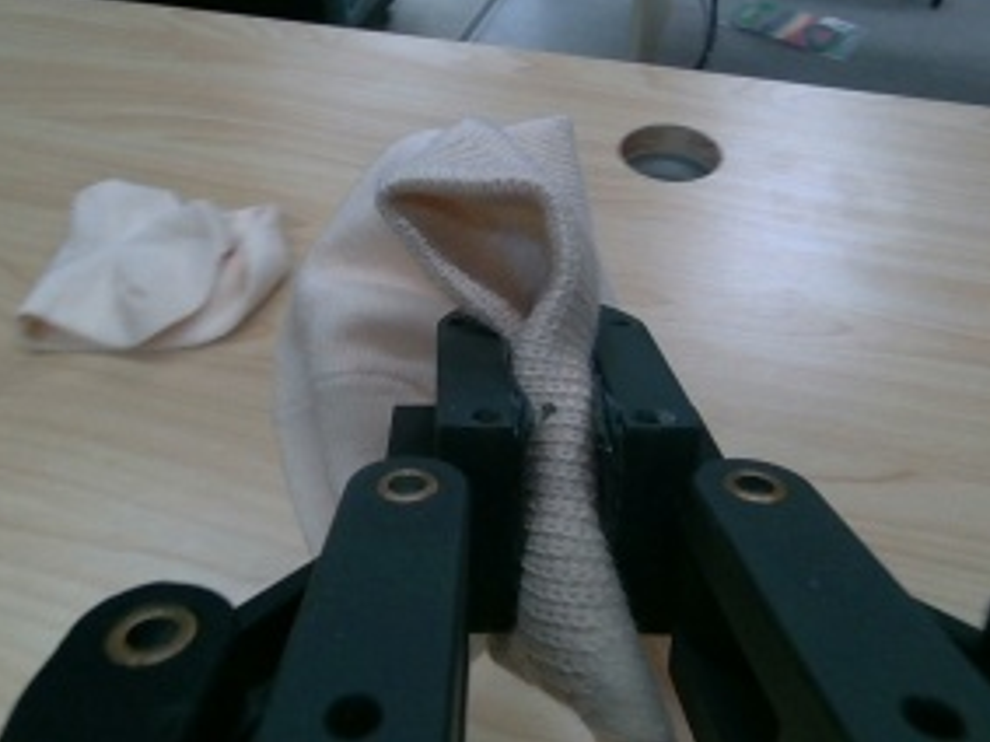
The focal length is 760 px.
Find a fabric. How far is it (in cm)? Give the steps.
Location: (169, 264)
Edge pixels: (50, 264), (288, 264)
Apparent size = 288 − 50 = 238 px
Actual size ≈ 9.8 cm
Depth = focal length × actual size ÷ apparent size = 760 × 9.8 ÷ 238 = 31.3 cm
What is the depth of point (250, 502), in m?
0.25
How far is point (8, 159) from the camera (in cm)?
39.2
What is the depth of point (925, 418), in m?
0.26
